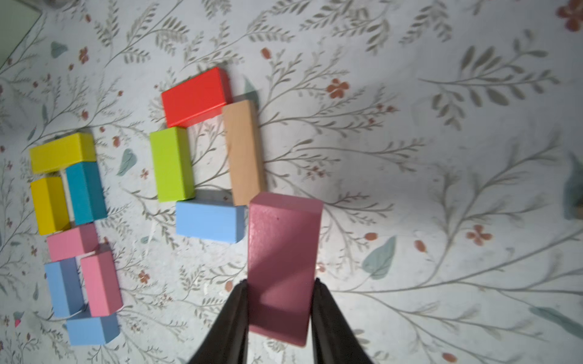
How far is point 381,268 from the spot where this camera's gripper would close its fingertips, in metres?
0.09

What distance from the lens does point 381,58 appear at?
14.0 cm

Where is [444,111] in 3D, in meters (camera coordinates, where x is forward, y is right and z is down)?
(0.131, 0.104, -0.040)

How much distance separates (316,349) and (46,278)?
14.86 inches

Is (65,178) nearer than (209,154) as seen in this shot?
No

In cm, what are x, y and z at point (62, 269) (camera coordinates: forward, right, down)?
(23.4, -25.4, 9.8)

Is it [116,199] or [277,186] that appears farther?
[116,199]

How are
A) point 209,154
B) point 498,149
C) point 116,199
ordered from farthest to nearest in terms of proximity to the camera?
point 116,199
point 209,154
point 498,149

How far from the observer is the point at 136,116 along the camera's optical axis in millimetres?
208

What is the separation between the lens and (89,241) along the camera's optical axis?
22.5 centimetres

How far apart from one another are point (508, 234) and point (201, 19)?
0.27 metres

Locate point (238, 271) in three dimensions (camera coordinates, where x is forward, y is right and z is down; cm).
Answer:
(18.1, -3.9, 7.7)

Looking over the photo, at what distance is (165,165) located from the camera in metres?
0.18

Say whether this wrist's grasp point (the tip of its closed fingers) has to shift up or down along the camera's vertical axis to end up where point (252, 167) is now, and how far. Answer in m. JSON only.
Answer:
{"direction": "up", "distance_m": 0.059}

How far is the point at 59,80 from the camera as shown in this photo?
24.0 centimetres

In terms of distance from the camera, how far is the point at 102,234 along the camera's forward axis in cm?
23.1

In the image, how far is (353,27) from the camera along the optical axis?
0.14 metres

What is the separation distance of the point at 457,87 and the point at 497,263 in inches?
4.14

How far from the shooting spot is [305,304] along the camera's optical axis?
0.08 m

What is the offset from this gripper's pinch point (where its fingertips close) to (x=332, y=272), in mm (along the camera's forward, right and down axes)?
(62, 37, 17)

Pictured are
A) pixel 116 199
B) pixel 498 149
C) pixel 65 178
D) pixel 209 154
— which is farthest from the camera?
pixel 65 178

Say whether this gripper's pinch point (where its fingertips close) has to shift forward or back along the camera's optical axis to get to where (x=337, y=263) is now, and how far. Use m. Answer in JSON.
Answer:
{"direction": "forward", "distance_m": 0.060}

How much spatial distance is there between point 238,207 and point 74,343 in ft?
0.86

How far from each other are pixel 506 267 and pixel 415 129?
0.10 m

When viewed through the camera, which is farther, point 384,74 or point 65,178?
point 65,178

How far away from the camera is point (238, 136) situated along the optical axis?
158 millimetres

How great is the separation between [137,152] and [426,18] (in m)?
0.26
